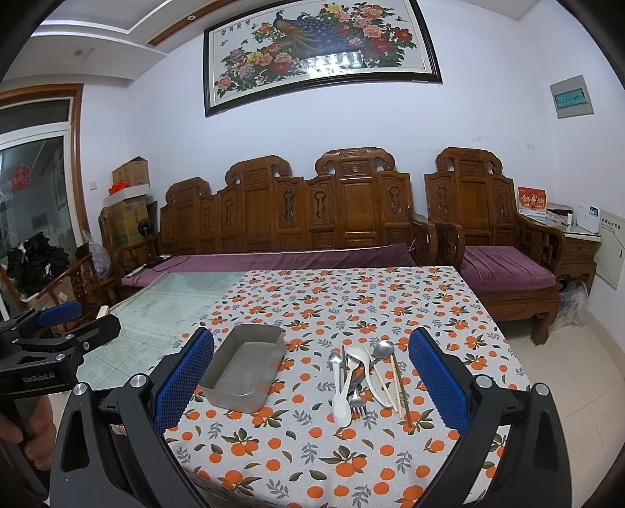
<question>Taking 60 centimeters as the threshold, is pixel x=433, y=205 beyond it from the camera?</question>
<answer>Yes</answer>
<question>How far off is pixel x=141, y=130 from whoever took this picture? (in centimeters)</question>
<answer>175.8 centimeters</answer>
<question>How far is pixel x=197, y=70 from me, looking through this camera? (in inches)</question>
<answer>56.5 inches</answer>
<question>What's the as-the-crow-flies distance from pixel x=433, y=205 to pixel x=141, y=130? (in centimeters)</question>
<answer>277.9 centimeters</answer>
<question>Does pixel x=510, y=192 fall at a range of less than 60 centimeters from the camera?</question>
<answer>No</answer>
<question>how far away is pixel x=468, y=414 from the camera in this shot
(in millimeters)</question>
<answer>56 millimeters</answer>
